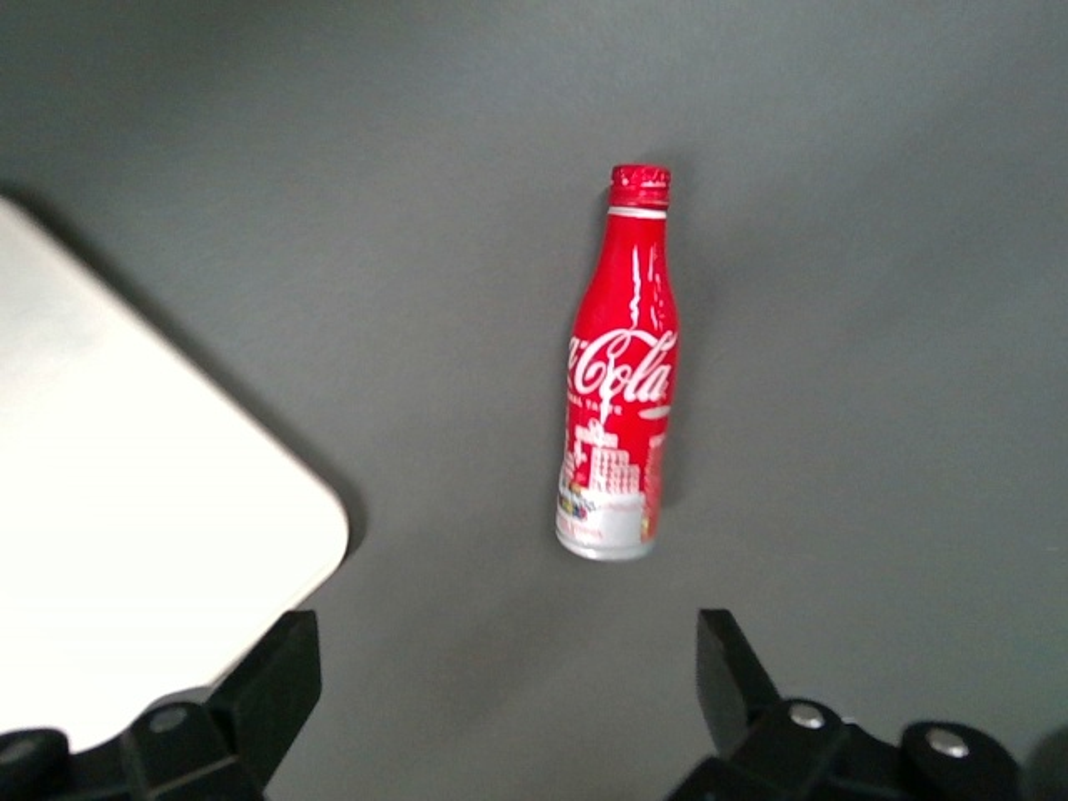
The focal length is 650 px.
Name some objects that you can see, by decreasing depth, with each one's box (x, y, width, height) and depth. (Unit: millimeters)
1. white rectangular board: [0, 199, 349, 552], 362 mm
2. red Coca-Cola bottle: [556, 165, 123, 396], 286 mm

